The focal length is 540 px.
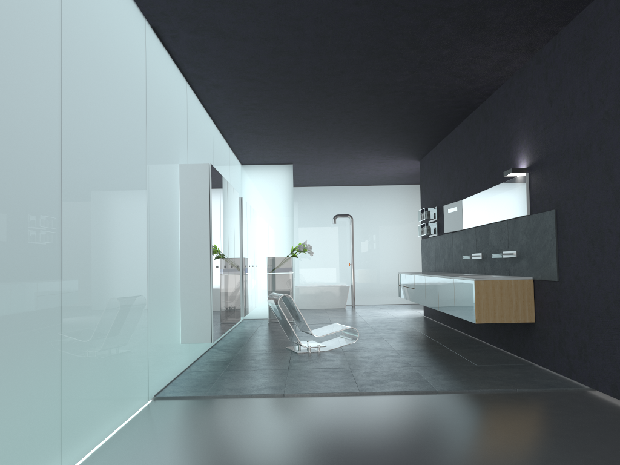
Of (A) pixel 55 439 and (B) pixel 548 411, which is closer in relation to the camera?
(A) pixel 55 439

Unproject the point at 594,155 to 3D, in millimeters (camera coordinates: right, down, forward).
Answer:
(2767, -863, 5214)

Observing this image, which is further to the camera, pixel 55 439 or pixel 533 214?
pixel 533 214

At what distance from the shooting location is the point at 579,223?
5528 millimetres

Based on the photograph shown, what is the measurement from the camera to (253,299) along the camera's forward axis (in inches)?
459

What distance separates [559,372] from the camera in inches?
238

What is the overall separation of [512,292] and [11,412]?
560cm

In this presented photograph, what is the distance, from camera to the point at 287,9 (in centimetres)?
525

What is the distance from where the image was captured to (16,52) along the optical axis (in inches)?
115

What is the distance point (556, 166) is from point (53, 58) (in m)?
5.12

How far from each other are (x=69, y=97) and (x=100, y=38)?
2.75 ft

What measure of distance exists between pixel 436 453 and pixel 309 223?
44.2 feet

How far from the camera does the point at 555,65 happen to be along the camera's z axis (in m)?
5.99

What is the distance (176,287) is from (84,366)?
269 cm

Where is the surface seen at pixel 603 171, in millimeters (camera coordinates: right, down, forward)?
(2772, -690, 5062)

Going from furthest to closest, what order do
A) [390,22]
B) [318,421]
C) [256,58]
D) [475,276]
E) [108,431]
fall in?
[475,276]
[256,58]
[390,22]
[318,421]
[108,431]

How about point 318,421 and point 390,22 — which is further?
point 390,22

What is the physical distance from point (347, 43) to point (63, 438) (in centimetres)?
484

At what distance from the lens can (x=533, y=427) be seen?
4.23m

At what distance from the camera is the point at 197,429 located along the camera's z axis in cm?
434

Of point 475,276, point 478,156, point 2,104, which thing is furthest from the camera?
point 478,156

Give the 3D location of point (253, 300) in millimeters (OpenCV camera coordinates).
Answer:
(-1216, 1211, 11529)

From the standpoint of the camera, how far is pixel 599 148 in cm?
514
